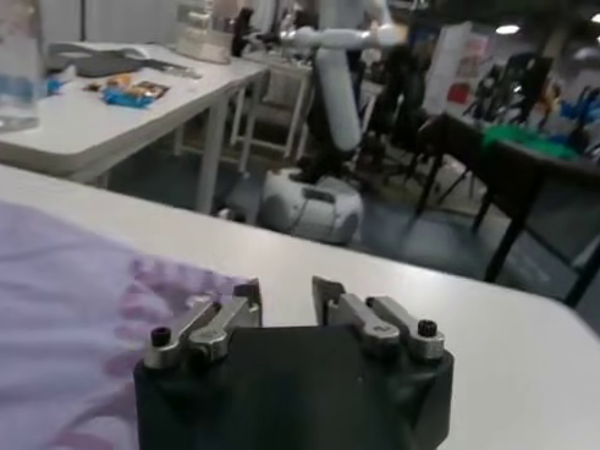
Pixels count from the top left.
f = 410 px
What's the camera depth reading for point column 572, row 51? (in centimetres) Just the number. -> 595
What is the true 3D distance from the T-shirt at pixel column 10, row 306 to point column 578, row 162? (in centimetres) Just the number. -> 227
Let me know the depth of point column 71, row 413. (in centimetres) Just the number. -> 20
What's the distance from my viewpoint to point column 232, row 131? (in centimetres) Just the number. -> 376
